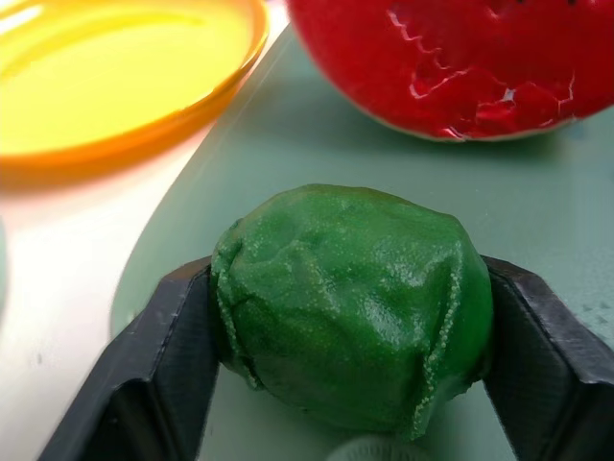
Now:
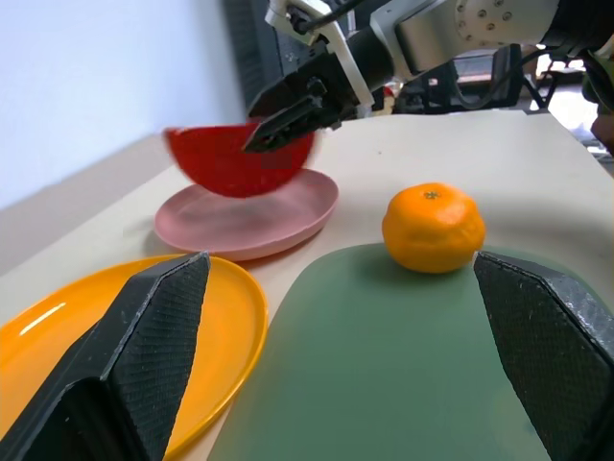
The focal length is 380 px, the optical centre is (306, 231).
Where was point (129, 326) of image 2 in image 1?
on the gripper
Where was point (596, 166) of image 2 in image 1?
out of view
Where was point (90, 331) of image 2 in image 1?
on the gripper
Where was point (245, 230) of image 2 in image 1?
out of view
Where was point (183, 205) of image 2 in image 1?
out of view
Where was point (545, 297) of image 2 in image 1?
on the gripper
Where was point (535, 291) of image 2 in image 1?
on the gripper
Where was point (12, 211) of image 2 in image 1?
out of view
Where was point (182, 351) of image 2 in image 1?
on the gripper
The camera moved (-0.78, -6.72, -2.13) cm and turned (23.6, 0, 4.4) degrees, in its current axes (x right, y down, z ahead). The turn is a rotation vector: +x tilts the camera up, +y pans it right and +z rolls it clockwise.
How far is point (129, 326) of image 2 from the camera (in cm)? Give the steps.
Same point in image 1: it moves with the camera, so can't triangulate
Estimated depth ≈ 6.3 cm
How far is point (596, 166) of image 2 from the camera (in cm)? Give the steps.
Same point in image 1: out of view, so can't triangulate
Estimated depth ≈ 42.9 cm
